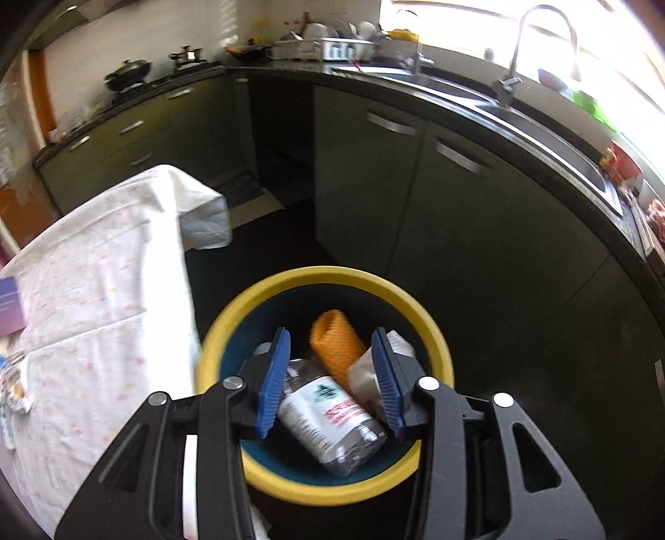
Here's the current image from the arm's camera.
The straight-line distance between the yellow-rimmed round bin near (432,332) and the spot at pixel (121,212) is 0.41 m.
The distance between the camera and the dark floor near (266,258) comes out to 1.10 m.
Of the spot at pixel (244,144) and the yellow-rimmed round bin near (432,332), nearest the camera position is the yellow-rimmed round bin near (432,332).
